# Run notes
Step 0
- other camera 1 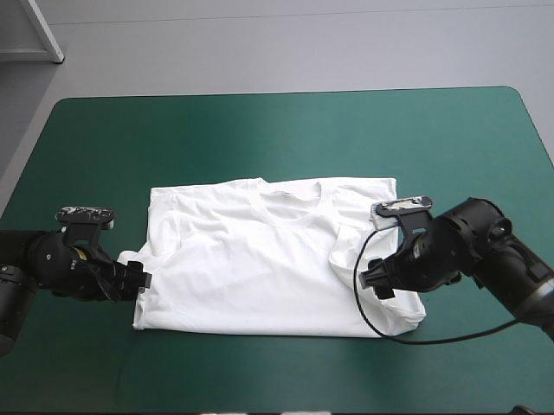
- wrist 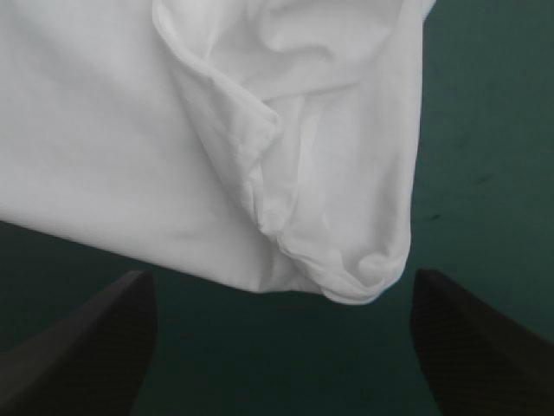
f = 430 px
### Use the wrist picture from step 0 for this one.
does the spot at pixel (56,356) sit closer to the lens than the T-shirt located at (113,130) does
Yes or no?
yes

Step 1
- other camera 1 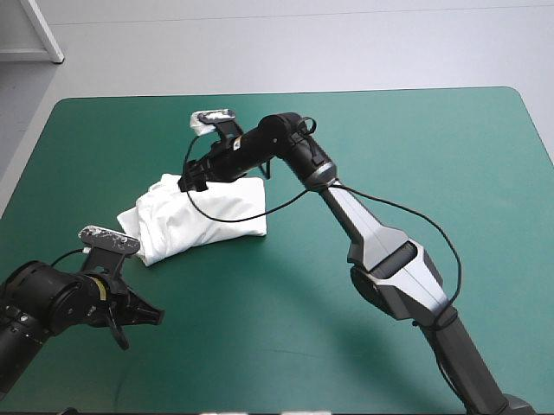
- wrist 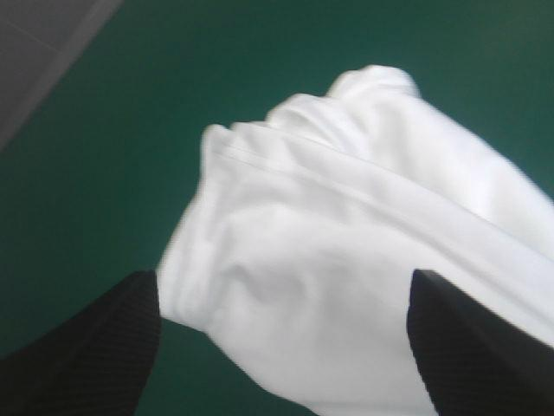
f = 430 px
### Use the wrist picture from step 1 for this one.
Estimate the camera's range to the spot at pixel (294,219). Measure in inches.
11.0 inches

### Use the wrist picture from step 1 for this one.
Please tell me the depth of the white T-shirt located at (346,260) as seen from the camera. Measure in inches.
10.0 inches

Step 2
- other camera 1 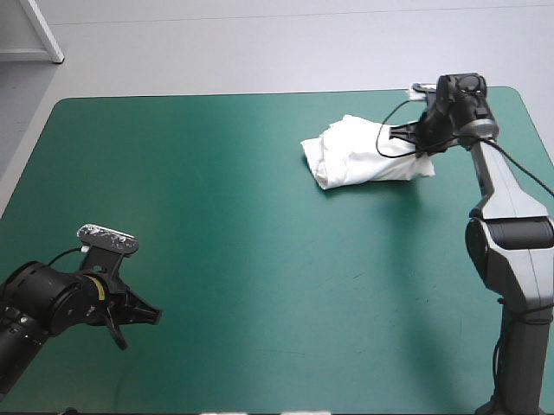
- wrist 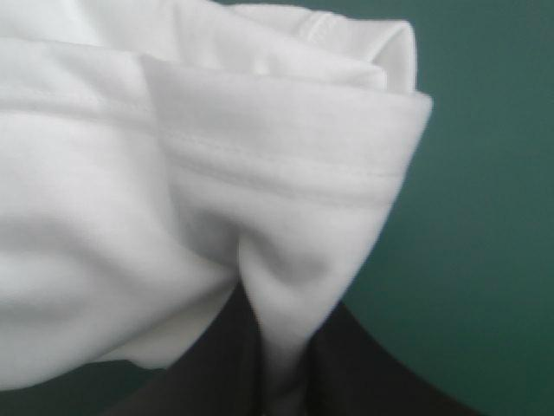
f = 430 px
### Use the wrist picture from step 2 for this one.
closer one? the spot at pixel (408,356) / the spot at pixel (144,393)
the spot at pixel (144,393)

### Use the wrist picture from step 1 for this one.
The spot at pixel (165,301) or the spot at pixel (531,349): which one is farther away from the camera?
the spot at pixel (165,301)

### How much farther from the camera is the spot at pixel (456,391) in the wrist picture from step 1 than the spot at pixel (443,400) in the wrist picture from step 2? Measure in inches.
1.2 inches

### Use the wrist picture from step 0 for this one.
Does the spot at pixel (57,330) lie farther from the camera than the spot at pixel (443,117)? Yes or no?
no

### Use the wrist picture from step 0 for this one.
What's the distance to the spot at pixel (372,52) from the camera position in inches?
8.6 inches

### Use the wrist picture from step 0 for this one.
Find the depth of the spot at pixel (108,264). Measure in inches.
9.6 inches

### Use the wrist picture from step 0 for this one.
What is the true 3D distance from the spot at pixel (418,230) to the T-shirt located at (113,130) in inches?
6.9 inches

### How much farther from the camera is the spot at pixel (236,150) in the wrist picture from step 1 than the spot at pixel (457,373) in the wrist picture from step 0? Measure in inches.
8.8 inches

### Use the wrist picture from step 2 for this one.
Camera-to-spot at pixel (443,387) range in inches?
7.3 inches

